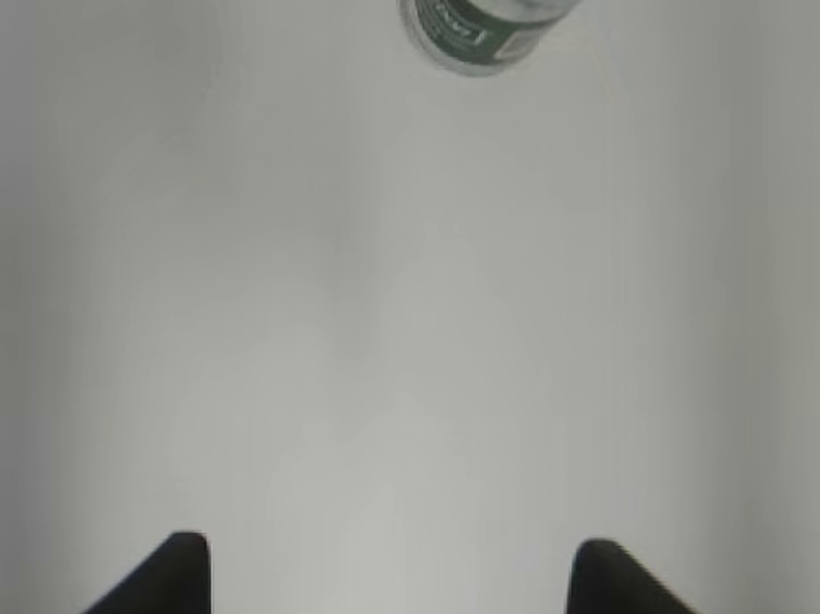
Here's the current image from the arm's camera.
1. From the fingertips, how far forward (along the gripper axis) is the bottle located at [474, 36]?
Roughly 233 mm.
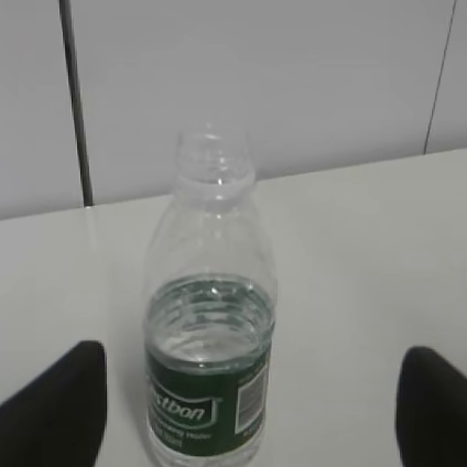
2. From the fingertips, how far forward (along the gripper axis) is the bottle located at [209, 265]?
Roughly 91 mm.
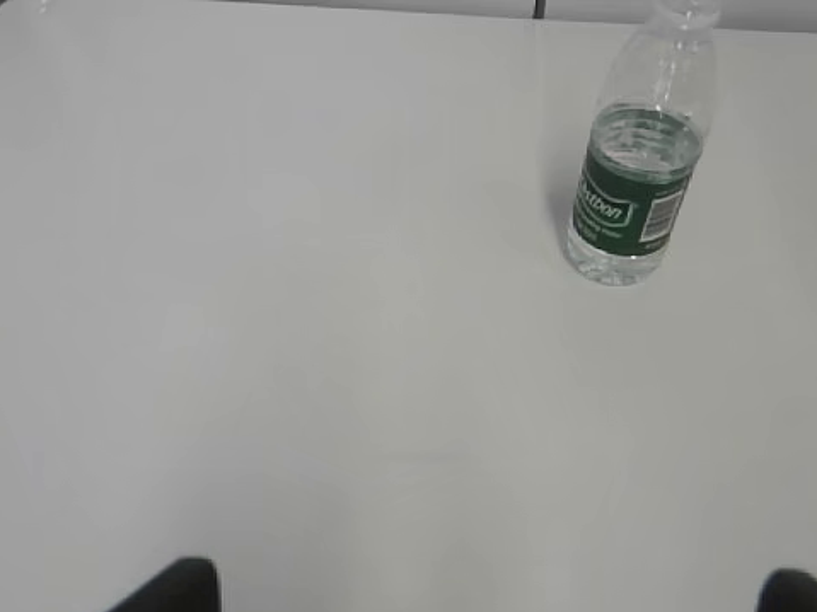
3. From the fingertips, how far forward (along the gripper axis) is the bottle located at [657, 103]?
Roughly 325 mm.
